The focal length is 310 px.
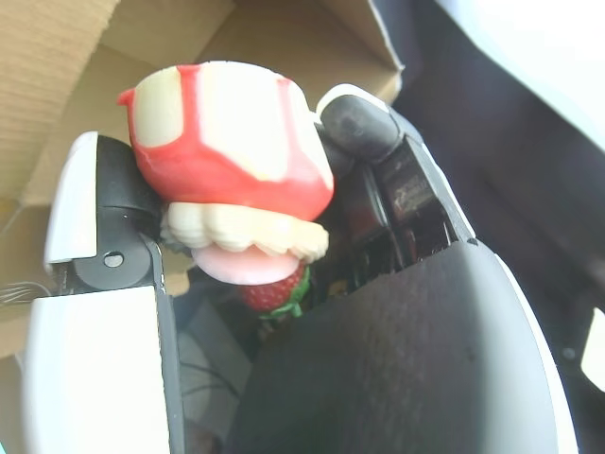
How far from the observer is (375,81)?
9.33 inches
